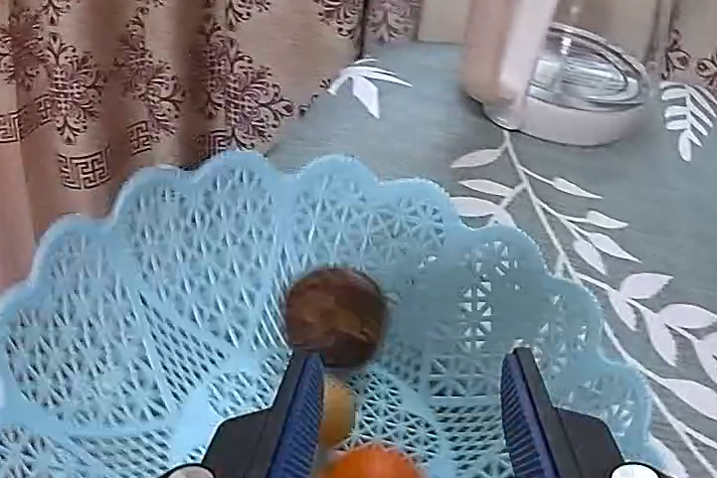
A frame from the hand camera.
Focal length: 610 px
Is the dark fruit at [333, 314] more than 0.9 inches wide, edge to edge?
yes
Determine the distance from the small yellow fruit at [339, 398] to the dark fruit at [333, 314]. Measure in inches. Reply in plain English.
The distance is about 1.5 inches.
